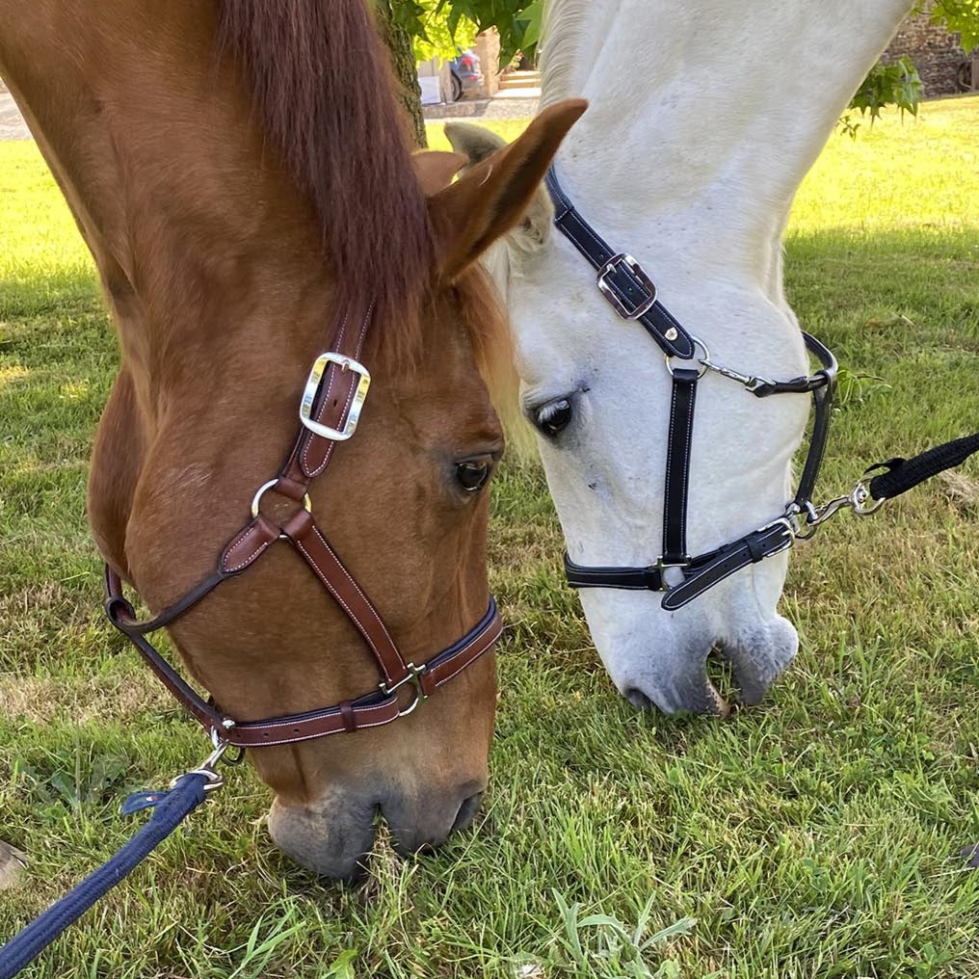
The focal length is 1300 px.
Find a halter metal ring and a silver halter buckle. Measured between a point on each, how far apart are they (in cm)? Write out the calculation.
Halter metal ring: pixel (269, 487), depth ≈ 94.9 cm
Silver halter buckle: pixel (354, 400), depth ≈ 94.2 cm
Gap across the image ≈ 8.8 cm
Depth gap = 94.9 − 94.2 = 0.7 cm
Total distance = √(gap across the image² + depth gap²) = √(8.8² + 0.7²) = 8.8 cm
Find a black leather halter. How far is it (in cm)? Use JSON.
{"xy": [682, 403], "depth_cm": 125.7}
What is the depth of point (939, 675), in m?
1.511
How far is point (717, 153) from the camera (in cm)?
125.0
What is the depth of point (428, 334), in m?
0.976
